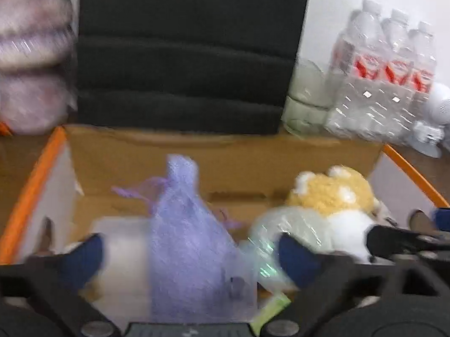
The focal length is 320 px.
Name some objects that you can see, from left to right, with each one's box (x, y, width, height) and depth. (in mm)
purple organza bag: [115, 155, 141, 168]; 168 mm
yellow plush toy: [287, 166, 91, 95]; 231 mm
clear plastic water bottle: [330, 9, 31, 61]; 439 mm
clear plastic water bottle: [381, 9, 34, 133]; 438 mm
clear plastic water bottle: [409, 22, 27, 98]; 412 mm

